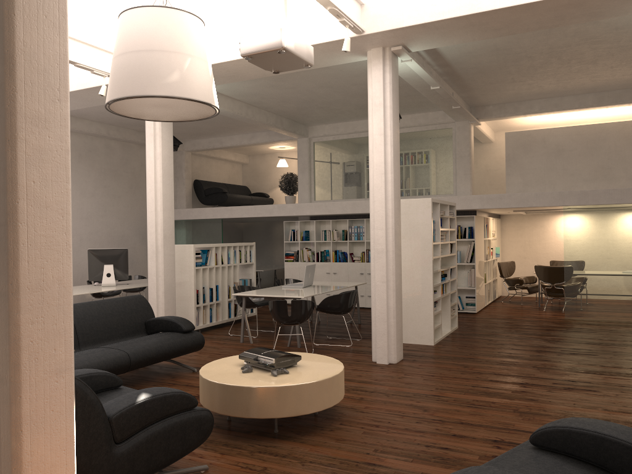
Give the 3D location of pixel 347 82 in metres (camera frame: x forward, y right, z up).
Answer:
(11.75, 0.68, 3.32)

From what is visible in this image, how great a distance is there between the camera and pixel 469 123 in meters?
14.3

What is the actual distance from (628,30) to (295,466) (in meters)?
8.65

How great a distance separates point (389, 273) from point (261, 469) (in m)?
4.44

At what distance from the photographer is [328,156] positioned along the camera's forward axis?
1634 cm

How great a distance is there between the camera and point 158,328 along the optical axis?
857 cm

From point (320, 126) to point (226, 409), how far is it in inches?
469

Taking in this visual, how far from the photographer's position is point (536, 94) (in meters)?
13.1

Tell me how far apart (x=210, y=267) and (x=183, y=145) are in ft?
25.9

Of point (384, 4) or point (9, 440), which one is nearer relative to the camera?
point (9, 440)

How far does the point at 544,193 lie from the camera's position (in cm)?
1268

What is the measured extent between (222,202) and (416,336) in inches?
406

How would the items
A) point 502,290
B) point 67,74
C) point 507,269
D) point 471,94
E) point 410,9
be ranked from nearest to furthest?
point 67,74
point 410,9
point 471,94
point 507,269
point 502,290

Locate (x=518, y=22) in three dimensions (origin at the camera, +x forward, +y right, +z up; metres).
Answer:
(7.70, 2.85, 3.02)

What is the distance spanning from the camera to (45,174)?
313 centimetres

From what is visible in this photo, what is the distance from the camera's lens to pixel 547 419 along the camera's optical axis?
595 centimetres

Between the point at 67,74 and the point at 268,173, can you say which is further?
the point at 268,173

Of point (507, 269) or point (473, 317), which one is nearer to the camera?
point (473, 317)

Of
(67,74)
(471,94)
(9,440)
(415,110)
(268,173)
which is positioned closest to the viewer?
(9,440)

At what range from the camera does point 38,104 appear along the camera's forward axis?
3094 mm

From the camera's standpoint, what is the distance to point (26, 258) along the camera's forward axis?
302 centimetres

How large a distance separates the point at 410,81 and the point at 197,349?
20.9 feet

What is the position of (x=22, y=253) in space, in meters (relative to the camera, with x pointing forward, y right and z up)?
(2.99, -1.61, -0.09)
